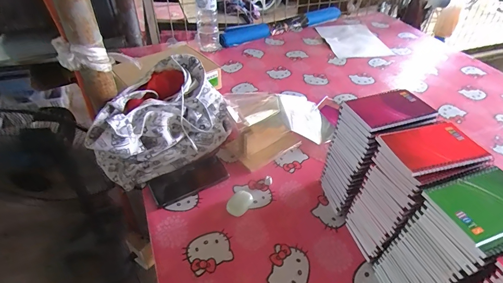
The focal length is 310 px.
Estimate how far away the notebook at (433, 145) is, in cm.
44.9
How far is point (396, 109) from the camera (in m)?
0.517
